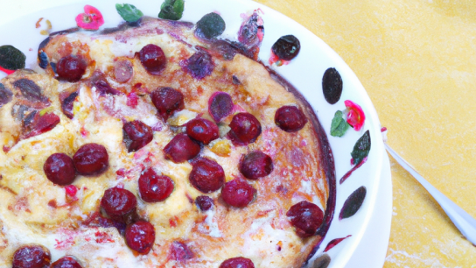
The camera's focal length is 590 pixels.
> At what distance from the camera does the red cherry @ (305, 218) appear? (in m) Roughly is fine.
0.31
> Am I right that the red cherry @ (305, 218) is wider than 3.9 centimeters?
No
